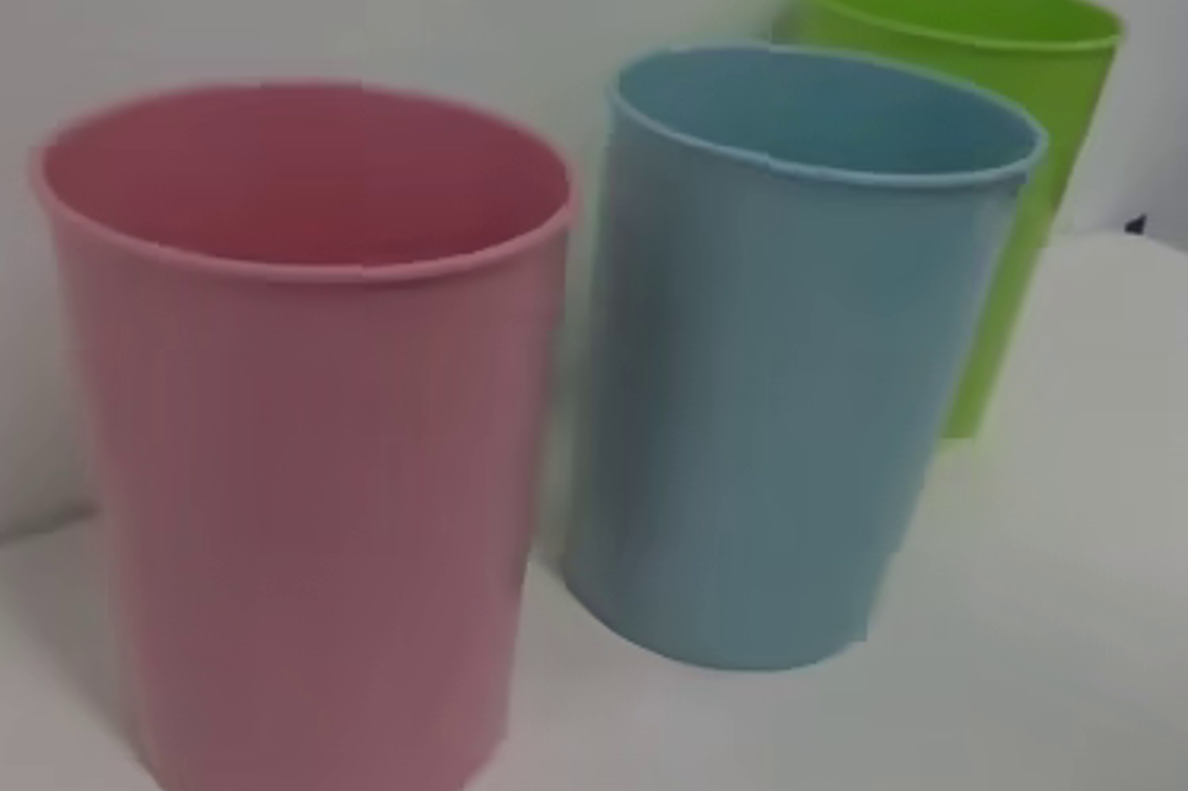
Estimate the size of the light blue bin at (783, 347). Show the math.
Real span: about 26.9 cm
Edge pixels: (652, 649), (850, 55)
Span in the image = sqrt((850 - 652)^2 + (649 - 55)^2) = 626 px
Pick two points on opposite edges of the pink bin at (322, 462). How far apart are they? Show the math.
Real span: about 14.2 cm
Edge pixels: (100, 493), (545, 415)
Span in the image = sqrt((545 - 100)^2 + (493 - 415)^2) = 452 px
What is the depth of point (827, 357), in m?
0.46
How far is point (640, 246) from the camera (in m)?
0.47
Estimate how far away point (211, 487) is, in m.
0.36
